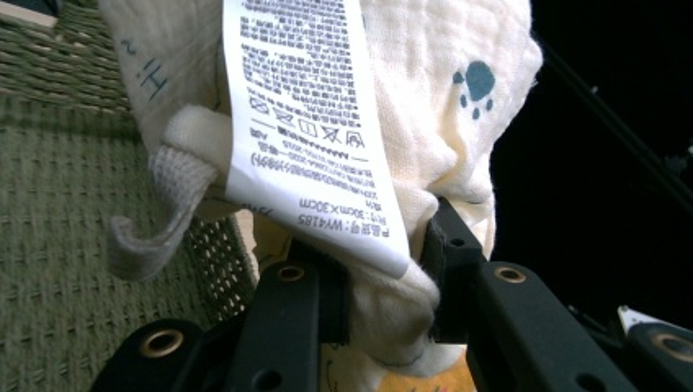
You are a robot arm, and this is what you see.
> Is the spot at pixel (77, 124) more distant from the camera than 60 centimeters? Answer yes or no.
no
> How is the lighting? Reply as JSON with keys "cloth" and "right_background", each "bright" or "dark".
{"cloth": "bright", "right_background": "dark"}
> depth from camera for the spot at pixel (203, 134)
[centimeters]
7.2
> How far into the scene is the cloth at pixel (425, 98), counting from the camera in centimeters?
9.0
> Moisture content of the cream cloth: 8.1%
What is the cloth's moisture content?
The cloth's moisture content is 8.1%.
> The cloth at pixel (425, 98) is how far from the spot at pixel (77, 124) in centimeters?
31.9
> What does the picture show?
A black gripper is holding a cream cloth with a printed white label, next to a green woven surface.
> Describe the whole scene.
A black gripper holds a cream-coloured cloth with a dark paw print, a fabric loop and a long white care label that appears upside down. A green woven surface is on the left, and the background on the right is very dark. A bit of something orange-yellow shows at the bottom.
